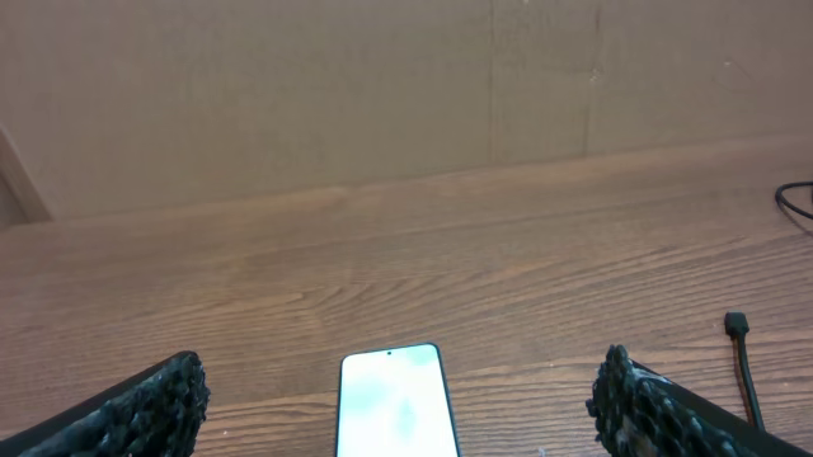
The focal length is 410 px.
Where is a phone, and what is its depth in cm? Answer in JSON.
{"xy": [396, 419], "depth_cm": 27.0}
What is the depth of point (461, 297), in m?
0.374
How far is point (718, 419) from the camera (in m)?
0.065
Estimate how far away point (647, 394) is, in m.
0.080
